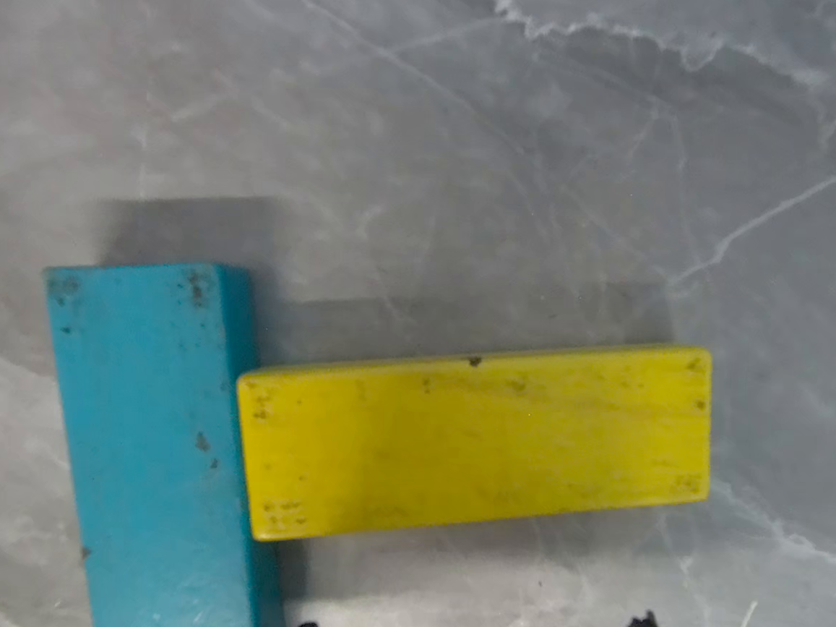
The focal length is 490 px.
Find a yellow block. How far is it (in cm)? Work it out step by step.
Location: (462, 439)
Endpoints: (244, 456), (709, 422)
Size in pixels = √((709 − 244)² + (456 − 422)²) = 466 px
Real size ≈ 9.0 cm
Depth = focal length × real size ÷ size in pixels = 490 × 9.0 ÷ 466 = 9.5 cm
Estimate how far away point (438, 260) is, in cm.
10.3
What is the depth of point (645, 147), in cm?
10.5
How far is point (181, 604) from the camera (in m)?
0.09
